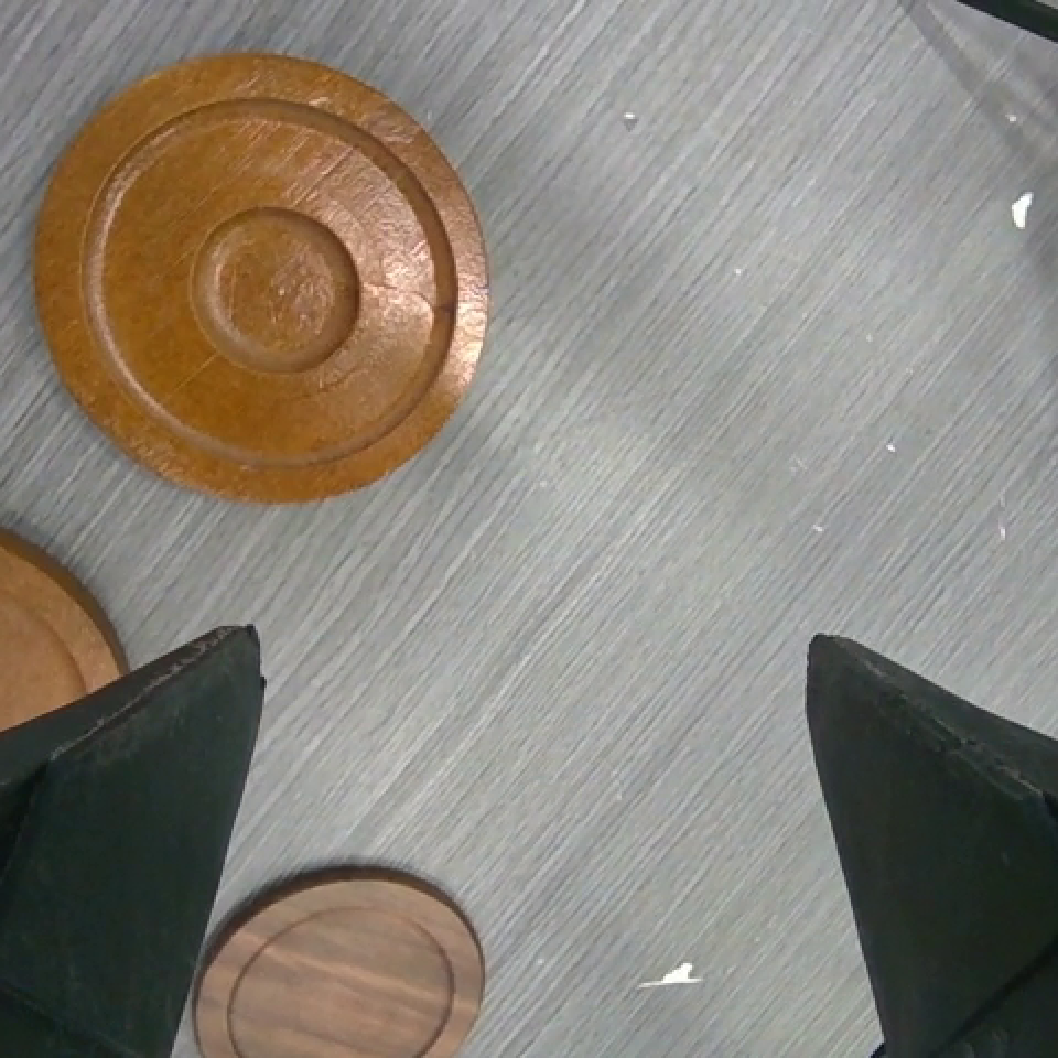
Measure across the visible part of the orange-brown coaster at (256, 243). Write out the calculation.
Real size ~ 10.7 cm
Opposite edges: (36, 278), (486, 278)
Size in pixels = 486 - 36 = 450 px
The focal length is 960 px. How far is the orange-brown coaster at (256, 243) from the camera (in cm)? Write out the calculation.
Depth = focal length * real size / size in pixels = 960 * 10.7 / 450 = 22.8 cm
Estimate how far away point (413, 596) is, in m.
0.276
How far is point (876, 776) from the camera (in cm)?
11.7
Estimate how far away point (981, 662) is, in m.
0.336
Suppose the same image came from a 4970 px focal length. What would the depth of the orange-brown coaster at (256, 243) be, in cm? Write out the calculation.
Depth = focal length * real size / size in pixels = 4970 * 10.7 / 450 = 118.2 cm
